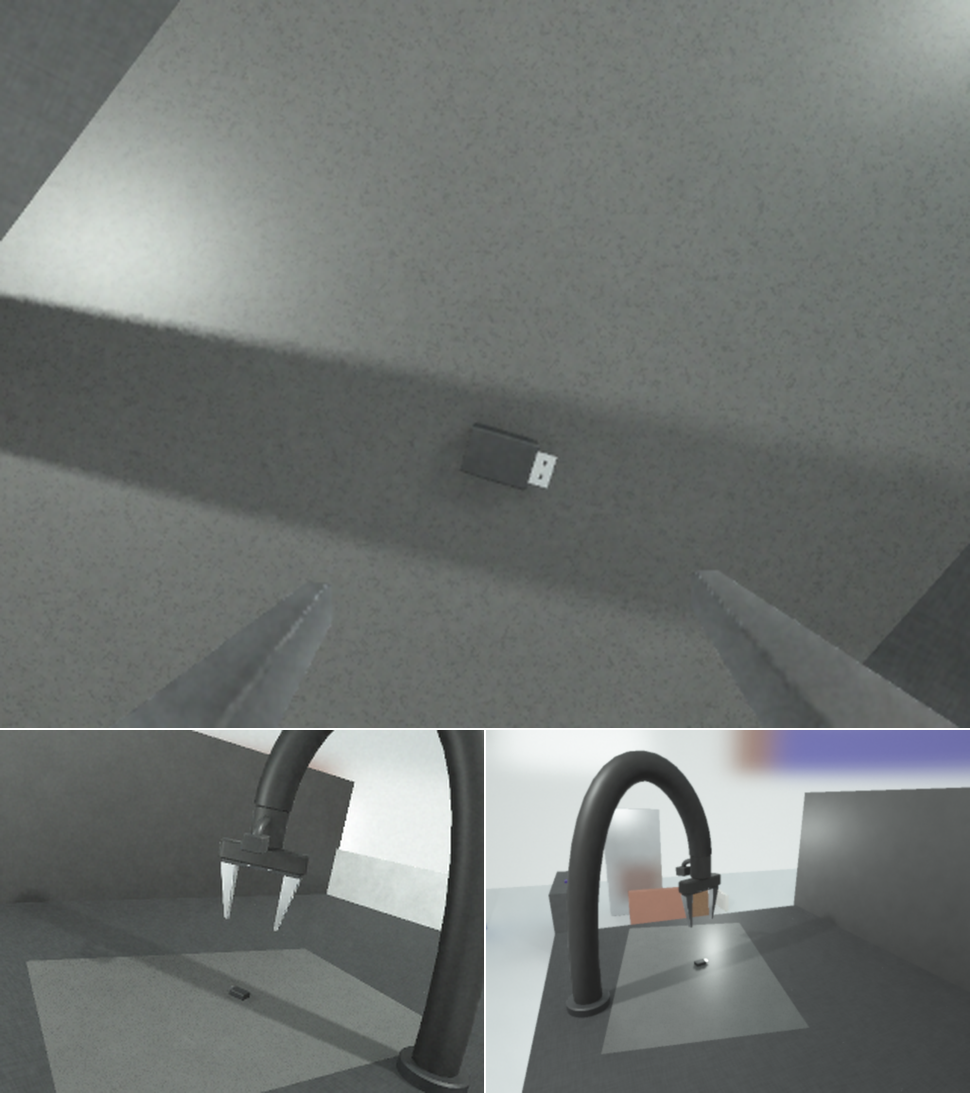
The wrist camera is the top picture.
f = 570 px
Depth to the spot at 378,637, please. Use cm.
Roughly 25.9 cm
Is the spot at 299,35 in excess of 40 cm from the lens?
No
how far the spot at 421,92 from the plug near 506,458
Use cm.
Roughly 15.6 cm
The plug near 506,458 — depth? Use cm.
Roughly 24.0 cm
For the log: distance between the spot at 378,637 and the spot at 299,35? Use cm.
Roughly 25.9 cm
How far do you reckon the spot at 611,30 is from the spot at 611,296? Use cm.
Roughly 10.8 cm
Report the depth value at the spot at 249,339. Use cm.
Roughly 24.9 cm
